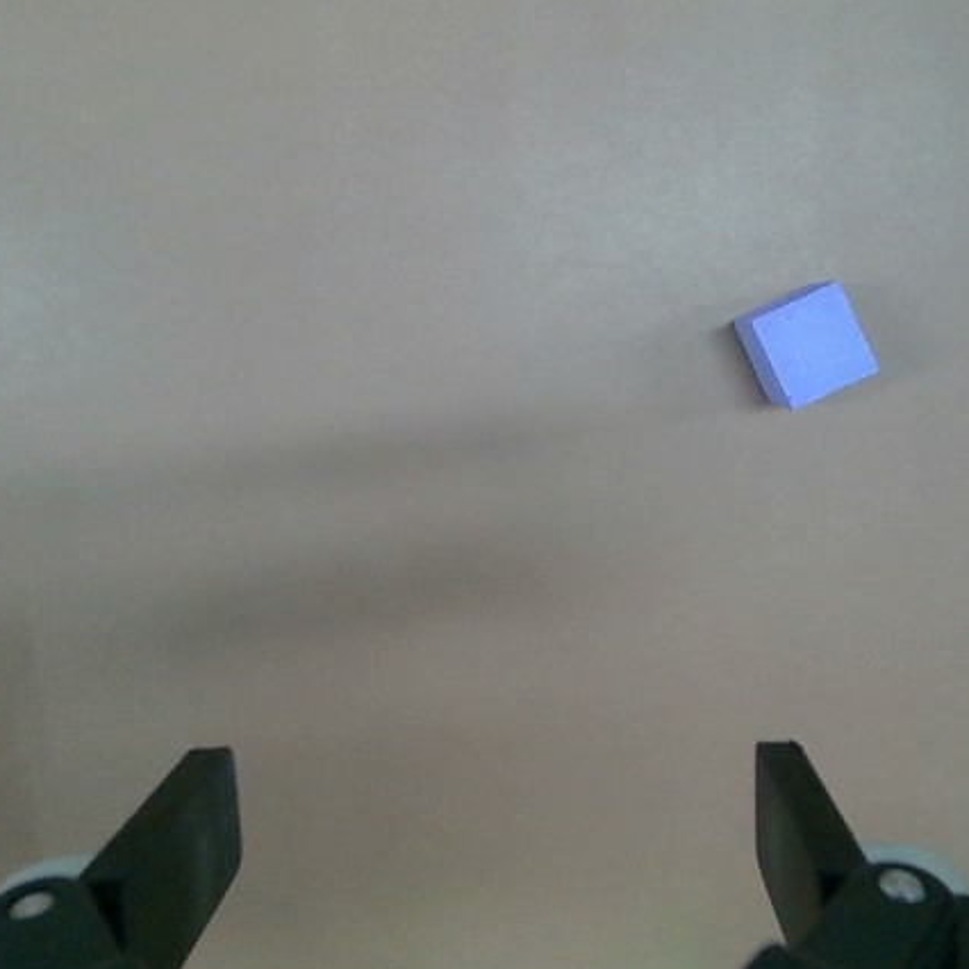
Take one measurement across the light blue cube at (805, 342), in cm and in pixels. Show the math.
Physical size ≈ 6.4 cm
Edges: (785, 298), (828, 393)
Size in pixels = √((828 − 785)² + (393 − 298)²) = 104 px
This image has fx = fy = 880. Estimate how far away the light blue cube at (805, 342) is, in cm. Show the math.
Depth = focal length × physical size ÷ size in pixels = 880 × 6.4 ÷ 104 = 54.2 cm
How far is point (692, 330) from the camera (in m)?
0.591
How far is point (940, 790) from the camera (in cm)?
64.0
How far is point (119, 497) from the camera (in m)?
0.610
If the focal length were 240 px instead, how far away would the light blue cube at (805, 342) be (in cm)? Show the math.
Depth = focal length × physical size ÷ size in pixels = 240 × 6.4 ÷ 104 = 14.8 cm
